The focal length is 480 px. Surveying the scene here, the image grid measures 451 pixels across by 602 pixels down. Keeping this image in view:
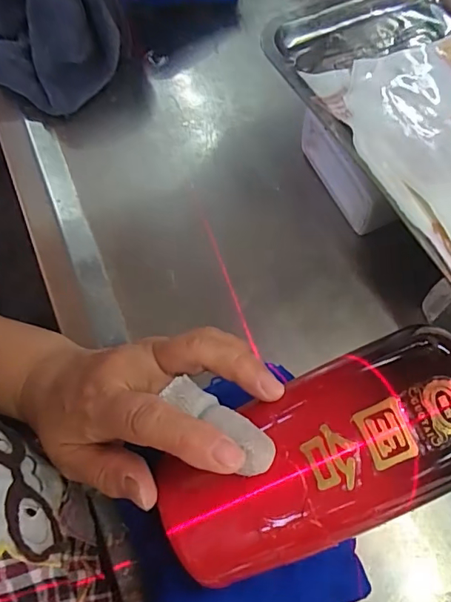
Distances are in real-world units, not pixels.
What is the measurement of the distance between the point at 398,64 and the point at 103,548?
16.69 inches

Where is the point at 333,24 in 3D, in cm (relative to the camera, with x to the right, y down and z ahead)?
(9.2, -22.4, 41.2)

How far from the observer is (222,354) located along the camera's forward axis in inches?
9.33

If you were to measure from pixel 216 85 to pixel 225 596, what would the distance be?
419 mm

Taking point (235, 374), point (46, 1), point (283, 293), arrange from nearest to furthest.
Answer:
point (235, 374)
point (283, 293)
point (46, 1)

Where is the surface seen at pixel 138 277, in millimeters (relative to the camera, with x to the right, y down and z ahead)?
(-67, -17, 405)

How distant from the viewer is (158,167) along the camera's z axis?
439mm

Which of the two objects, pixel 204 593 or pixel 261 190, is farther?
pixel 261 190

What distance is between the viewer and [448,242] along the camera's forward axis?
1.023 feet

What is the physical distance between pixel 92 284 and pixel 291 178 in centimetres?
18.7

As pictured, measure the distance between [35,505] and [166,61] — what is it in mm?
400

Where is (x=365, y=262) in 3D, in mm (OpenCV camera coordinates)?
(114, -30, 382)

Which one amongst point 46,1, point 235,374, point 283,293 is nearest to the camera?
point 235,374

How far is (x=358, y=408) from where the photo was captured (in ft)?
0.683

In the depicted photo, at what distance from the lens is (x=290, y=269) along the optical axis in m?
0.393

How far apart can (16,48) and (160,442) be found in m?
0.380

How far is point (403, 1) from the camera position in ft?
1.402

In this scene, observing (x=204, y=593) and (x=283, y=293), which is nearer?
(x=204, y=593)

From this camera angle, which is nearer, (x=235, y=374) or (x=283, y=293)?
(x=235, y=374)

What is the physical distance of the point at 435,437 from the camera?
19.5 centimetres

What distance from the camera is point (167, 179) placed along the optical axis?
17.17 inches

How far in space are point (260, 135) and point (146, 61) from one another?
0.443ft

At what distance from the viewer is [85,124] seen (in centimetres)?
46.4
